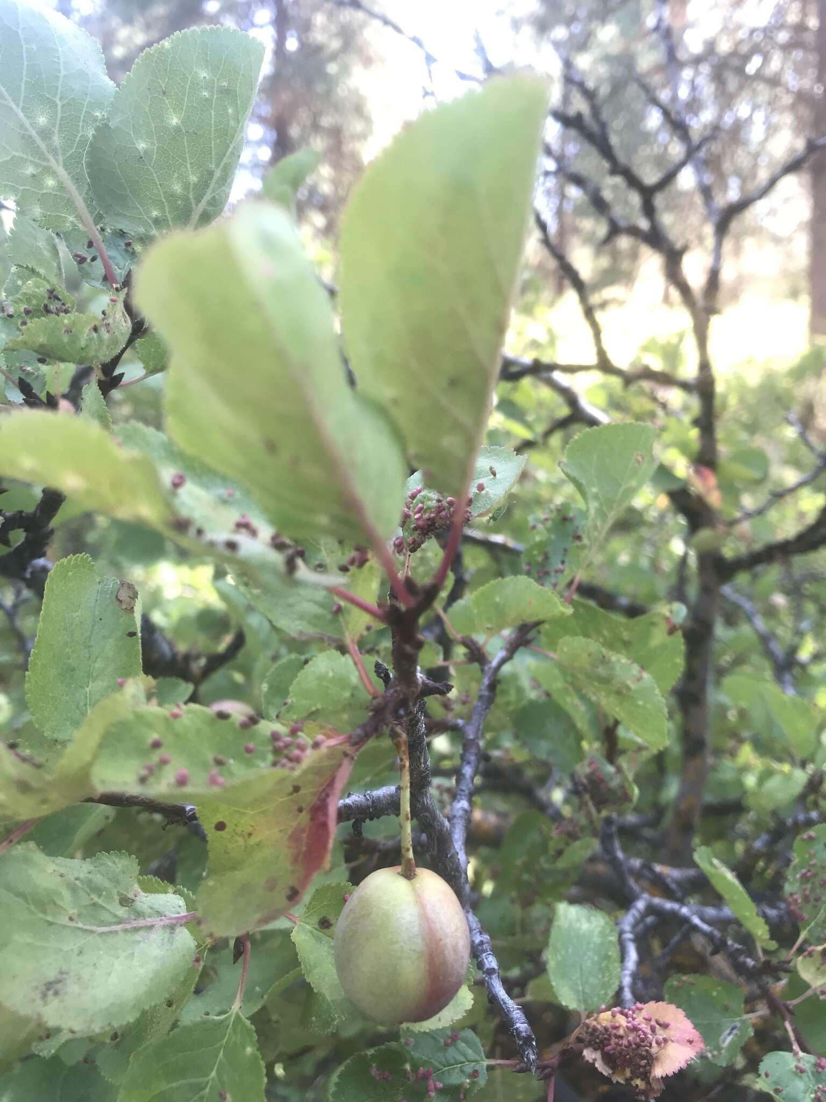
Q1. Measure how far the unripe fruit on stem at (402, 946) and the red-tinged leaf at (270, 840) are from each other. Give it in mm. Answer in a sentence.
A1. Going straight from the unripe fruit on stem at (402, 946) to the red-tinged leaf at (270, 840) covers 27 millimeters.

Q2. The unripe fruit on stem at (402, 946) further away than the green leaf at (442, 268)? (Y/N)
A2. Y

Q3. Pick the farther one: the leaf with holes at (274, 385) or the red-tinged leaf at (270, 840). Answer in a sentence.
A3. Ranking the leaf with holes at (274, 385) and the red-tinged leaf at (270, 840) by depth, the farther comes out as the red-tinged leaf.

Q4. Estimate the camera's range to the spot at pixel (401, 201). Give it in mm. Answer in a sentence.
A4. Measured from the camera, the spot at pixel (401, 201) is 98 millimeters away.

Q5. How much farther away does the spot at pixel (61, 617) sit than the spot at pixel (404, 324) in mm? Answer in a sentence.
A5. Relative to the spot at pixel (404, 324), the spot at pixel (61, 617) is further back by 68 millimeters.

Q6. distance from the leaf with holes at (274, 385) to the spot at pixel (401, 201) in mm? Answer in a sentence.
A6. Measured in 3D, the distance from the leaf with holes at (274, 385) to the spot at pixel (401, 201) is 24 millimeters.

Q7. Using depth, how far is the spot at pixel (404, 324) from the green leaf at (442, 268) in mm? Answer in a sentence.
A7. The spot at pixel (404, 324) and the green leaf at (442, 268) sit about 8 millimeters from each other.

